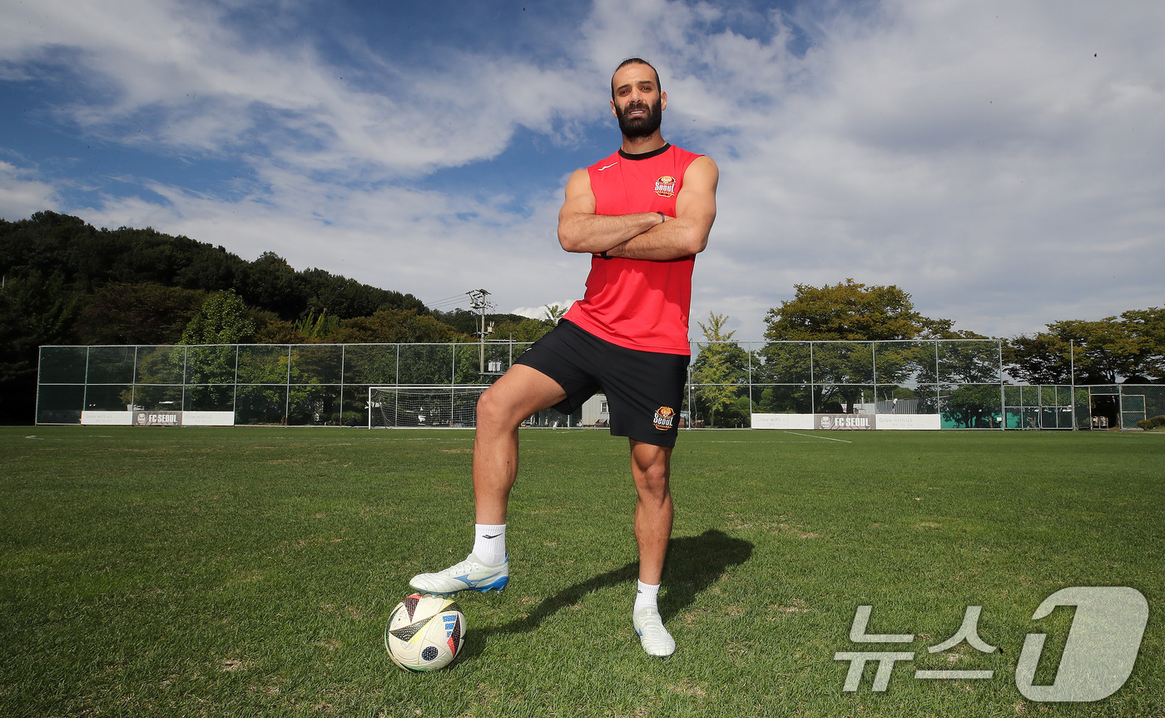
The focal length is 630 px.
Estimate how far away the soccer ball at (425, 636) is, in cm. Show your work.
Endpoints: (385, 631), (466, 631)
True span ≈ 26.4 cm
Apparent span = 466 - 385 = 81 px
Depth = focal length · true span / apparent span = 630 · 26.4 / 81 = 205.3 cm
